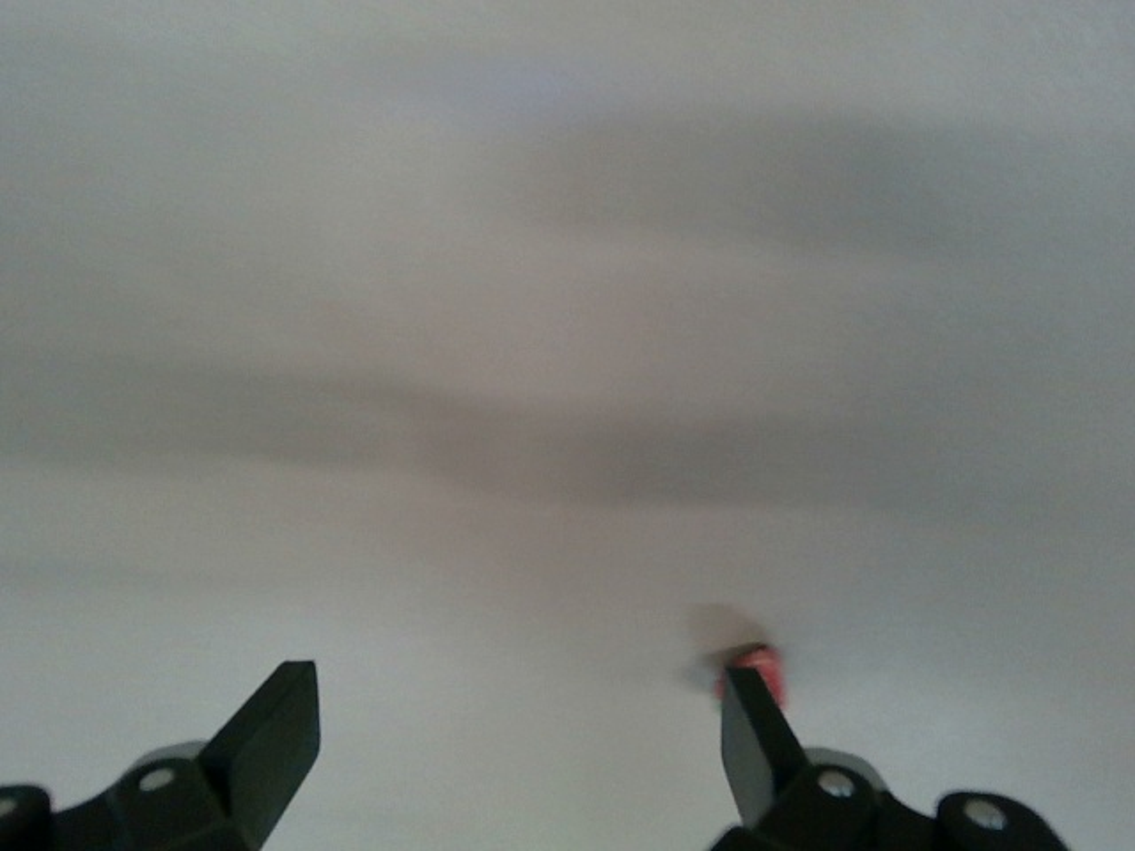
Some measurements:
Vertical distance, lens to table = 22.9 centimetres.
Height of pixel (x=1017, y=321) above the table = 0.0 centimetres.
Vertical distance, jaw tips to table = 11.7 centimetres.
